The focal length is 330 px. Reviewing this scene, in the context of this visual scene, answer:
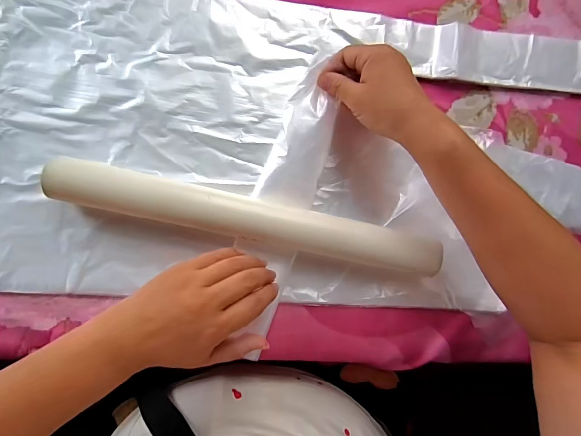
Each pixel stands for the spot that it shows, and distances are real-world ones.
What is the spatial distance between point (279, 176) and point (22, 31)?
275 mm

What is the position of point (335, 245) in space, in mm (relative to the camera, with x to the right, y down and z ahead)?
(45, 27, 335)

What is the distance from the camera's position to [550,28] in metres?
0.379

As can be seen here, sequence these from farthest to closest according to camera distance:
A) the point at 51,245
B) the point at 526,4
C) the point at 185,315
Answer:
the point at 526,4 > the point at 51,245 > the point at 185,315

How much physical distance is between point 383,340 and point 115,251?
0.932 feet

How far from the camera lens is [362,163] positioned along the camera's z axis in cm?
34.9

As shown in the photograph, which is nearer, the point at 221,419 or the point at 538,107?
the point at 221,419

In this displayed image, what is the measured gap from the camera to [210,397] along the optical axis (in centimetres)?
33.1

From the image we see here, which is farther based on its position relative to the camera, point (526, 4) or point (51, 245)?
point (526, 4)

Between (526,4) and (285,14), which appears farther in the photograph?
(526,4)

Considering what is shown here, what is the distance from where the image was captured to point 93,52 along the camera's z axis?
1.050ft

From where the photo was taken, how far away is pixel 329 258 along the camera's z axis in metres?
0.341

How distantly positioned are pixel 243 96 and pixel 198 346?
235mm

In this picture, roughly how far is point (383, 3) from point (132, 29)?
0.261 m

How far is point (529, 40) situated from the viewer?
0.369m

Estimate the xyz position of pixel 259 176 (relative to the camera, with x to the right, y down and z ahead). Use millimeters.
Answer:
(-31, -41, 332)

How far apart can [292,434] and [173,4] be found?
43.0cm

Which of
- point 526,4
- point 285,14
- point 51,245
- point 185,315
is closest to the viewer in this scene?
point 185,315

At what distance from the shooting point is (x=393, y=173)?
355 mm

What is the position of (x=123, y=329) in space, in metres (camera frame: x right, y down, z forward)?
(-0.123, 0.082, 0.245)

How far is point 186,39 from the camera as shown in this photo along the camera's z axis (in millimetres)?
331

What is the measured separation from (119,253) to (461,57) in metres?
0.406

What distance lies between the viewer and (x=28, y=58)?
1.028 feet
